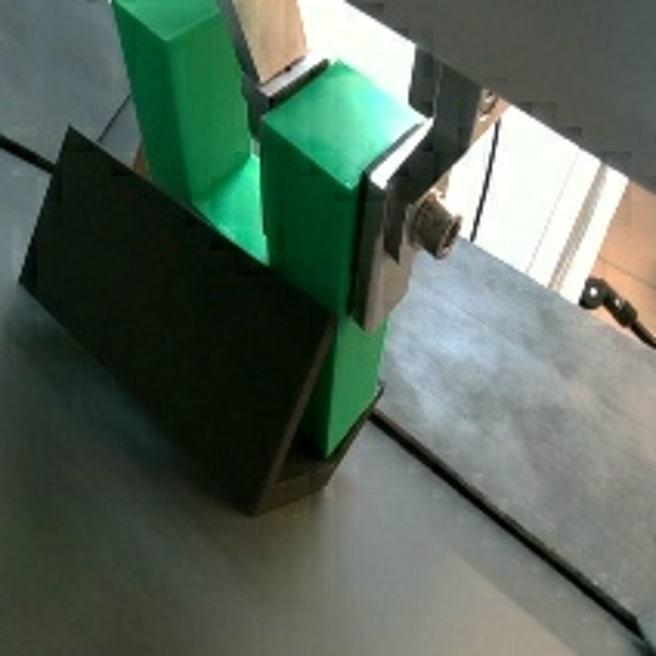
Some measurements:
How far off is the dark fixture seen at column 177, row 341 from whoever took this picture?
Roughly 14.9 centimetres.

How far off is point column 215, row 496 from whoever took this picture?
Roughly 13.3 centimetres.

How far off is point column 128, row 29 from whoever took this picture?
Roughly 14.4 centimetres.

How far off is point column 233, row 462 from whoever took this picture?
Roughly 13.9 centimetres.

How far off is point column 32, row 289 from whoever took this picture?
Roughly 17.5 centimetres.

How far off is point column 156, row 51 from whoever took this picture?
Roughly 13.9 centimetres.

